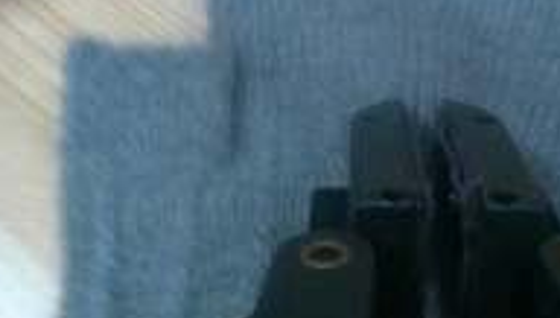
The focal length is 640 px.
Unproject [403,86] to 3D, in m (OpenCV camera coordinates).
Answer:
(0.021, -0.012, 0.104)

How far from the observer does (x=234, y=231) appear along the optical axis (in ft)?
0.33

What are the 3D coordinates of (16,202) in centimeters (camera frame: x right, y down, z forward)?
(-5.0, 0.8, 12.8)

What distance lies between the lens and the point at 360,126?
9.1 cm

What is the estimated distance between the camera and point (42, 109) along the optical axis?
133mm

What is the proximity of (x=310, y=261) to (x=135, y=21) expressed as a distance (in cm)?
8.5

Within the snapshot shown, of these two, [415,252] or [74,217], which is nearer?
[415,252]

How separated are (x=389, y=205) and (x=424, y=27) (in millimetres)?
44

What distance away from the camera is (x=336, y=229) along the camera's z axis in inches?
3.24

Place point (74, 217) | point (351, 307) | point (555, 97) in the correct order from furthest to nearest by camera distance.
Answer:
point (74, 217) > point (555, 97) > point (351, 307)

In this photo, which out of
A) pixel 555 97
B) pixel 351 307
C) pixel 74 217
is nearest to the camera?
pixel 351 307

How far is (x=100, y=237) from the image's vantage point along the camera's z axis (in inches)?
4.39

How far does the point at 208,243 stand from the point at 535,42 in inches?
2.49

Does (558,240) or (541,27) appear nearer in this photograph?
(558,240)

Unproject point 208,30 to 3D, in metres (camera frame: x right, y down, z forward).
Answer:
(-0.014, -0.026, 0.129)

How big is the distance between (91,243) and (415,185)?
2.47 inches

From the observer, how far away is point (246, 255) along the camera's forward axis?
0.10 m

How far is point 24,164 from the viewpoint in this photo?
0.13 metres

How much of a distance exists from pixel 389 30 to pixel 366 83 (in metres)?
0.01

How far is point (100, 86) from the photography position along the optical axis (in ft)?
0.38

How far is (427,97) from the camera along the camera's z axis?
10.3 centimetres

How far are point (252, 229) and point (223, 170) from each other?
0.034ft

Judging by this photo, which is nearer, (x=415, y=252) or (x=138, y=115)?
(x=415, y=252)
